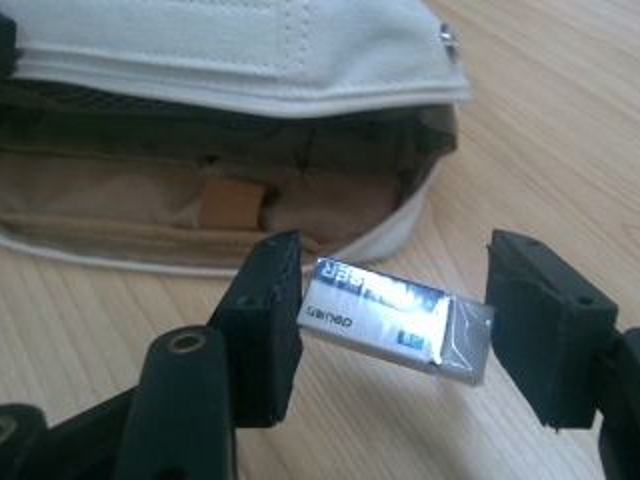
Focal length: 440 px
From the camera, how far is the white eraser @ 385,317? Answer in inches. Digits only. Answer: 3.2
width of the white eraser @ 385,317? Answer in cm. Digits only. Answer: 1.5
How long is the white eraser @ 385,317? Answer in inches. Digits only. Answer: 1.4
